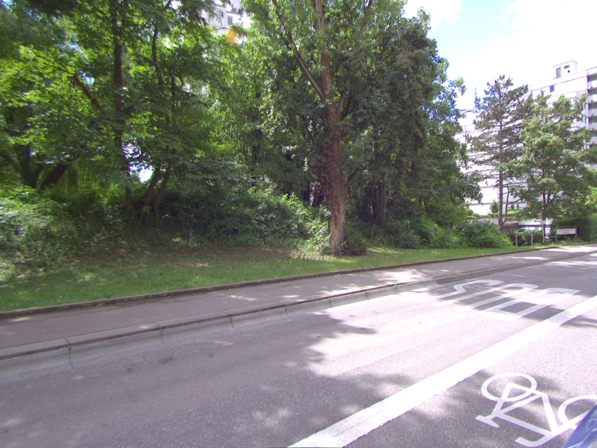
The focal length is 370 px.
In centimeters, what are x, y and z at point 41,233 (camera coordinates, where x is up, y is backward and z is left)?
(-28, -1100, 743)

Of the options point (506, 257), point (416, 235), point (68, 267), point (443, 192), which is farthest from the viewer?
point (443, 192)

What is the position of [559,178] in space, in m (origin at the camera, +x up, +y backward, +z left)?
(2.66, -22.01, -15.88)

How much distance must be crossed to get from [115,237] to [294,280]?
6.69 m

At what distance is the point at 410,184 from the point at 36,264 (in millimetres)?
17903

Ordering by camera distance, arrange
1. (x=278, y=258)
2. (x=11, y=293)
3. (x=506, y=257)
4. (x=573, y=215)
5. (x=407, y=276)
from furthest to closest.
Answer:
1. (x=573, y=215)
2. (x=506, y=257)
3. (x=278, y=258)
4. (x=407, y=276)
5. (x=11, y=293)

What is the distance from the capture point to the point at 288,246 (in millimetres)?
14135

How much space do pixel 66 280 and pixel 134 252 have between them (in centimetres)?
261

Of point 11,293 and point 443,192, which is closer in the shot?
point 11,293

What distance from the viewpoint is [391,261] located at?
1113 centimetres

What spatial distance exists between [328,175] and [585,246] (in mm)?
15536

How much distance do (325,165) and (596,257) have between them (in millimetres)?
11950

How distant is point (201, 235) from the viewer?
13.4 m

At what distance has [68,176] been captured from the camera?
22442 mm

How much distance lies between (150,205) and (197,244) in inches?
130

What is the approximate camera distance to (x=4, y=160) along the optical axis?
60.6 ft

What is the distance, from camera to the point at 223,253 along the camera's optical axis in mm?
12254

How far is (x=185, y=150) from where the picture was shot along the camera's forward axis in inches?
520

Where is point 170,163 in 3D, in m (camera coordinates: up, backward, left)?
(1.80, -11.64, 3.98)

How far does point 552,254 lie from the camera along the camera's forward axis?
14.6m

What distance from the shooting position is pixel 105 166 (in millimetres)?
10380

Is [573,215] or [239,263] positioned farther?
[573,215]
